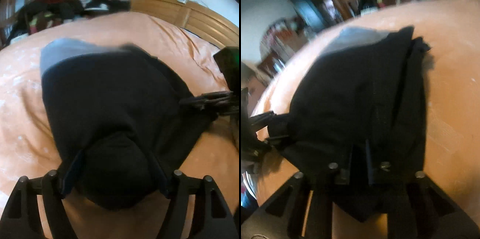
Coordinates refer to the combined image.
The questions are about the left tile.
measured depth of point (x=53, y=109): 12.3 centimeters.
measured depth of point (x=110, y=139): 11.3 centimeters.
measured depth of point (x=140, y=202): 10.2 centimeters.
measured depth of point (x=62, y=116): 11.8 centimeters.
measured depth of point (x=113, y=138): 11.4 centimeters.
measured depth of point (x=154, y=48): 40.0 centimeters.
